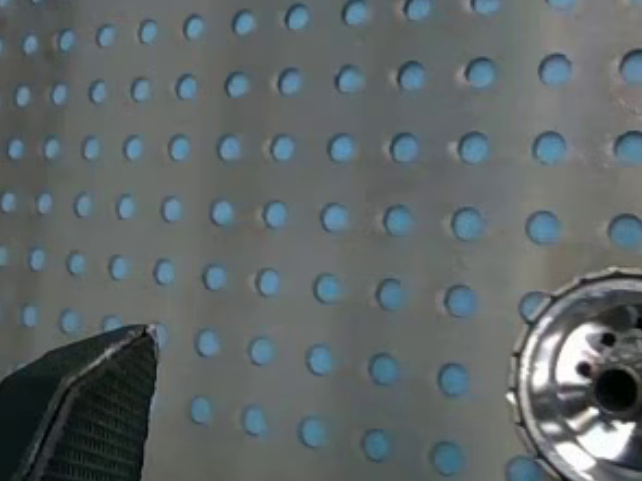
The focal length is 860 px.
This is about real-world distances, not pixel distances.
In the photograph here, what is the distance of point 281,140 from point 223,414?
6.6 cm

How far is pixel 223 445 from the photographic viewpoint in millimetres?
200

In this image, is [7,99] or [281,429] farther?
[7,99]

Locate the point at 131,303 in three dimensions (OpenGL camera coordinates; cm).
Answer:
(-4.8, -1.6, -21.9)

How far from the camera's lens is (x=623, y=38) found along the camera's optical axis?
0.528ft

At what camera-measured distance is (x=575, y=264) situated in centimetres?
16.1

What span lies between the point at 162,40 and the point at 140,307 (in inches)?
2.73

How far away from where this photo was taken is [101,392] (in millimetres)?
86

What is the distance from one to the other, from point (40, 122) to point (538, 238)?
147 mm

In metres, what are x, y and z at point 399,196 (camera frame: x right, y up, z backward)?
(0.017, 0.009, -0.183)

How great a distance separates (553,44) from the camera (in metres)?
0.168

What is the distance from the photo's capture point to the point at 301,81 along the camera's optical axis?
20.0 cm

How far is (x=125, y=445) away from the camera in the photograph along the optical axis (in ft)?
0.304

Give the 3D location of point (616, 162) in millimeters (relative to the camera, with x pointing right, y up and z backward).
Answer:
(55, 15, -159)

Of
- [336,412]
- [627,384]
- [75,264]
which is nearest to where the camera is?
[627,384]

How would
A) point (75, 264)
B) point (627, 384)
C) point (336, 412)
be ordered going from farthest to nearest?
point (75, 264) > point (336, 412) > point (627, 384)

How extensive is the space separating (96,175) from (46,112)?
0.028 metres

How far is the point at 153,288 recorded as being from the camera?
21.6 centimetres

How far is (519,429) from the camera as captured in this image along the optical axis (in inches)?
6.38

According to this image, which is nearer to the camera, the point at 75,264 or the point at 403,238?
the point at 403,238

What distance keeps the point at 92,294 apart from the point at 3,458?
0.159 metres

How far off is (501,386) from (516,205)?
0.035m

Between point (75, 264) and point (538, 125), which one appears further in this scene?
point (75, 264)
